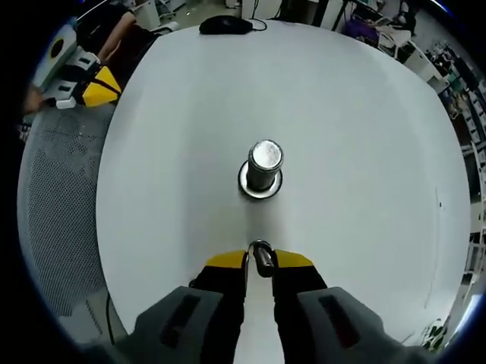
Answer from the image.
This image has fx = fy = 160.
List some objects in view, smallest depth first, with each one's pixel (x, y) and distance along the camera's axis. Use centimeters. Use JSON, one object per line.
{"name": "silver metal cylinder", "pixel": [265, 158], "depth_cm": 8.0}
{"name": "metal ring", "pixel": [276, 186], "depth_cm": 12.7}

